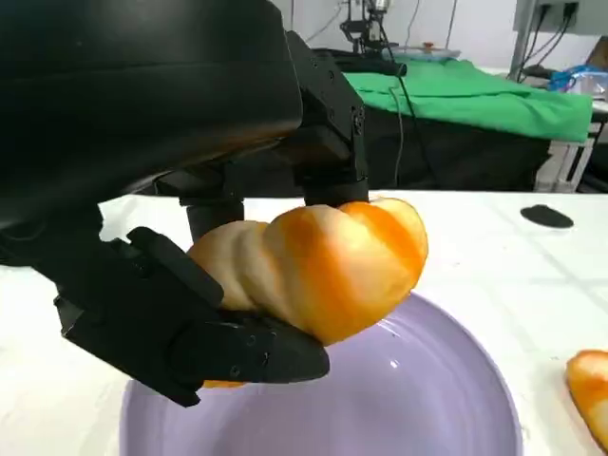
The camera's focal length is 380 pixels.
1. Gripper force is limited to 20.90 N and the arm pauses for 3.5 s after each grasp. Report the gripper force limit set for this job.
The gripper force limit is 20.90 N.
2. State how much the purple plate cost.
The photo doesn't show what the purple plate cost, so I can't tell.
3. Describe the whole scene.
A black gripper holds a bread-like item over a purple plate on a white table. Another similar item is partly visible at the right edge. In the background there is a surface draped with green cloth, along with some cables and equipment.
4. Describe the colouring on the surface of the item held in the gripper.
It has glossy patches of golden orange-brown alternating with paler cream areas.
5. How far does the camera sit from the point @ (427, 409), in millimetres? A rough figure will do. Write numbers in words.
Two hundred thirteen millimetres
